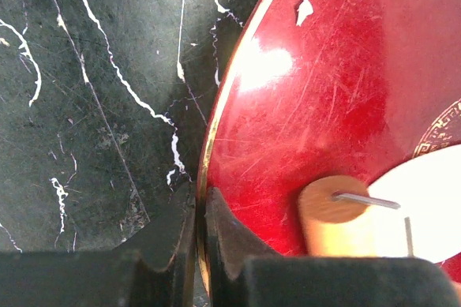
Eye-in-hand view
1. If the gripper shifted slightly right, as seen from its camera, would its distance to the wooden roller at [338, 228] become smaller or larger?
smaller
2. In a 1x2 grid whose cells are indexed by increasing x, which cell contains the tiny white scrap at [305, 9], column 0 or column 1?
column 1
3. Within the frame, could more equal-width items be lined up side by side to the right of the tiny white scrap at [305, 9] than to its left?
no
